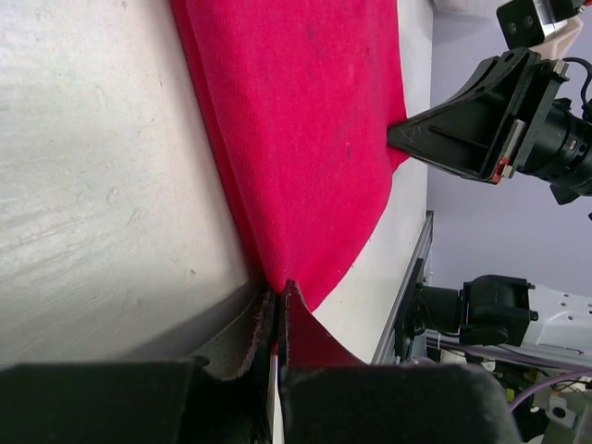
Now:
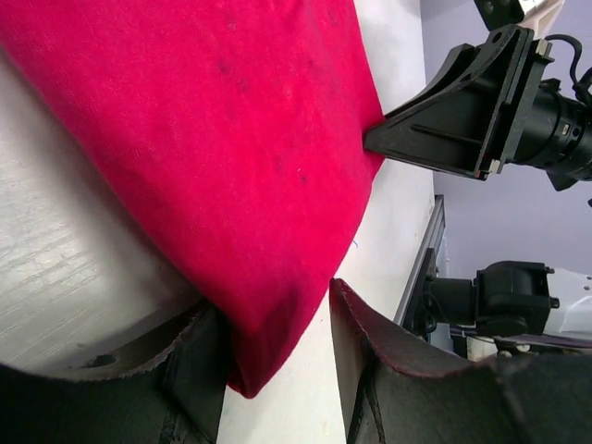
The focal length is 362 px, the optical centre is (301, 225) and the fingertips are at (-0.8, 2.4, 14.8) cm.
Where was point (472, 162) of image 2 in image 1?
[478, 164]
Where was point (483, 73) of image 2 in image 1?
[494, 87]
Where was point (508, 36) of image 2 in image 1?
[519, 57]
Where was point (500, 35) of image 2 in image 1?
[512, 56]
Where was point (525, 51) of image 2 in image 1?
[532, 72]
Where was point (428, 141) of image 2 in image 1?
[442, 142]
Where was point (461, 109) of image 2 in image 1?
[472, 116]
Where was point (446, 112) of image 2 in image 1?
[459, 117]
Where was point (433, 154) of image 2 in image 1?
[445, 154]
